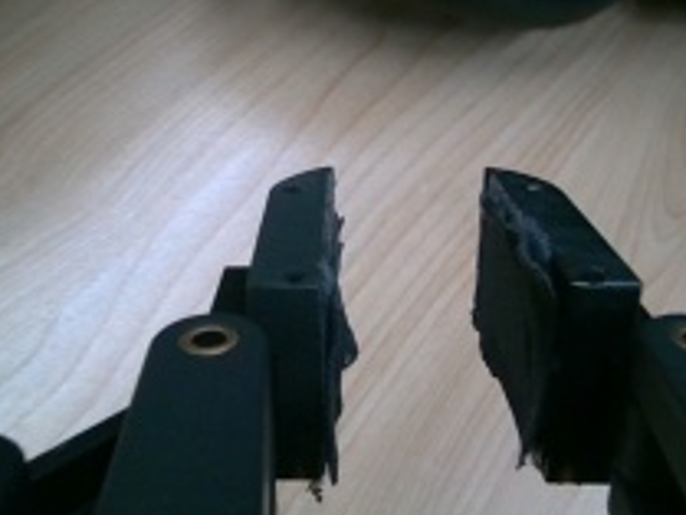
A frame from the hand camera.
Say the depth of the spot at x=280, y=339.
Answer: 0.078 metres
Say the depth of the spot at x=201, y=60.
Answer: 0.230 metres
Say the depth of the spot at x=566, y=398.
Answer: 0.083 metres
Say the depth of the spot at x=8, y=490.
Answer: 0.055 metres
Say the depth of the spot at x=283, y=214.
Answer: 0.094 metres
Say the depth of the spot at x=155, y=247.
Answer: 0.198 metres
